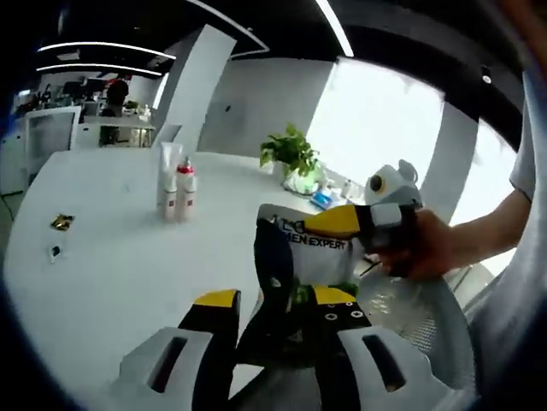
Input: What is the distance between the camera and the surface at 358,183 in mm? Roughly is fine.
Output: About 2262 millimetres.
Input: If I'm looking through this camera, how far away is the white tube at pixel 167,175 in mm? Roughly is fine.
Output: About 353 millimetres.
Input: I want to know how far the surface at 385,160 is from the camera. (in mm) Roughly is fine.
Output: About 2035 millimetres.
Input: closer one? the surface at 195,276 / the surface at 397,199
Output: The surface at 397,199.
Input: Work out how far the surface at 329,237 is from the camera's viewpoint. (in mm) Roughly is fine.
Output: About 153 millimetres.
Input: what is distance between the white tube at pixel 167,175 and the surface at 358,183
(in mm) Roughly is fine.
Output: About 2346 millimetres.
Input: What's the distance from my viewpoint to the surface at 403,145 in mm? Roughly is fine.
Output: About 1868 millimetres.
